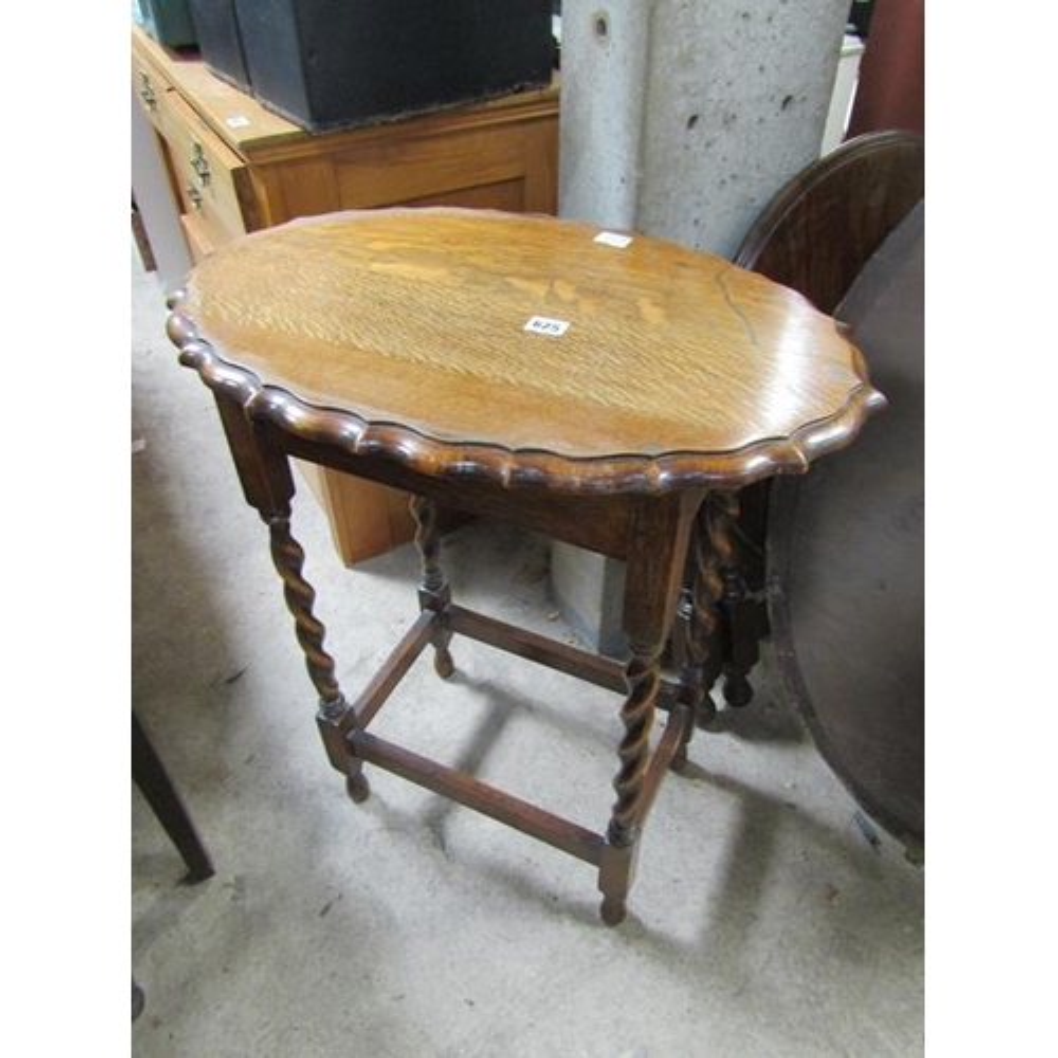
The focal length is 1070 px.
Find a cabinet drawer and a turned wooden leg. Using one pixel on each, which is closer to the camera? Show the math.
Cabinet drawer: at (208, 174), depth ~ 185.7 cm
Turned wooden leg: at (642, 680), depth ~ 129.5 cm
Depths: 129.5 < 185.7
Closer to the camera: turned wooden leg
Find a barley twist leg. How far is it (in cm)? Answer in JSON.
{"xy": [316, 654], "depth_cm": 157.2}
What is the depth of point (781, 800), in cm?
177.0
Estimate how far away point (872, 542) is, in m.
1.51
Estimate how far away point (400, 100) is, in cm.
166.6
